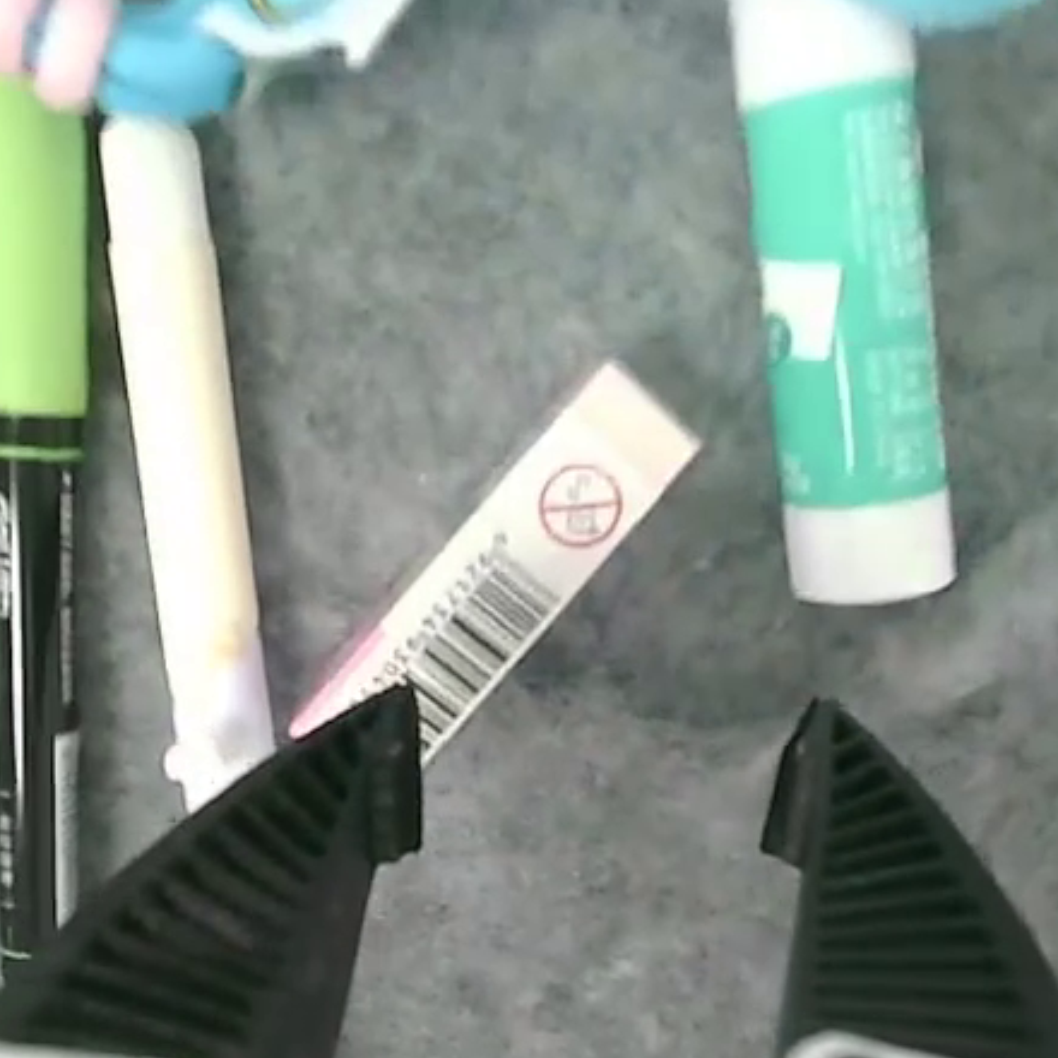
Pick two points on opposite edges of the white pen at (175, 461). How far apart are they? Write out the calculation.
Physical span ≈ 1.3 cm
Edges: (137, 466), (239, 455)
Span in the image = √((239 - 137)² + (466 - 455)²) = 103 px
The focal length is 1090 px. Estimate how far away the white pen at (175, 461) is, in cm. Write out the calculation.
Depth = focal length · physical span / span in the image = 1090 · 1.3 / 103 = 13.8 cm
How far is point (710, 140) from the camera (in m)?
0.141
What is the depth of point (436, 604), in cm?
14.4
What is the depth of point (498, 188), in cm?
14.2
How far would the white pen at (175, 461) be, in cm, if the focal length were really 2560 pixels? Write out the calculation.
Depth = focal length · physical span / span in the image = 2560 · 1.3 / 103 = 32.3 cm
